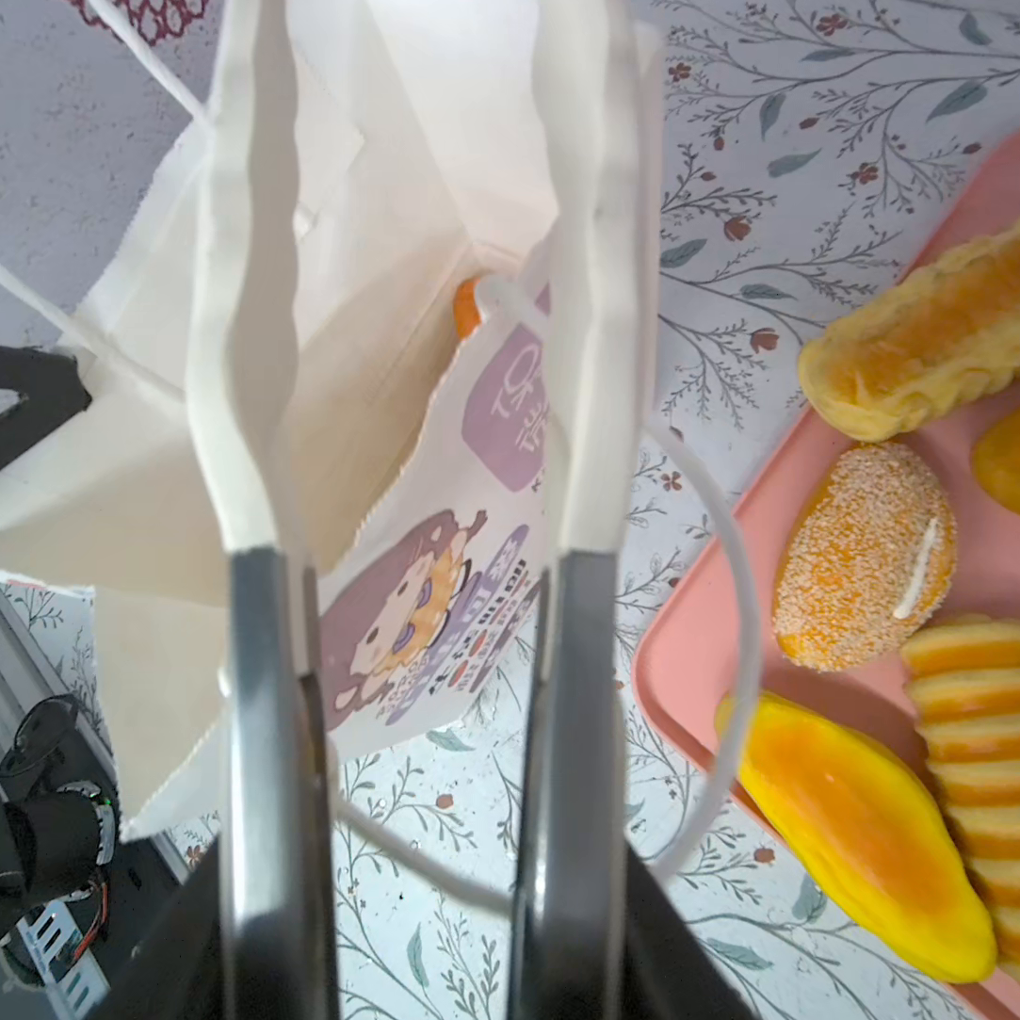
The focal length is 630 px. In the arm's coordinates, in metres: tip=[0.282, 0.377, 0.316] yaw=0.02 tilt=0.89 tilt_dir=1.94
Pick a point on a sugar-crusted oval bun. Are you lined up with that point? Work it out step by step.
Sugar-crusted oval bun: pixel (864, 578)
Spot straight below the gripper: (414, 823)
Error right in the image ≈ 0.116 m
Error up in the image ≈ 0.065 m
Image right, in the arm's axes = (cos(yaw), sin(yaw)) = (cos(0.02), sin(0.02)) = (1.000, 0.020)
Image up, in the arm's axes = (-sin(yaw), cos(yaw)) = (-0.020, 1.000)
Move = error right * image right + error up * image up = 0.116 * (1.000, 0.020) + 0.065 * (-0.020, 1.000) = (0.115, 0.067) m
Target = tip + move = (0.282, 0.377) + (0.115, 0.067) = (0.397, 0.444) m
Distance to move = sqrt(0.115^2 + 0.067^2) = 0.133 m
Lined up (within 0.02 m)? 0.133 >= 0.02, so no
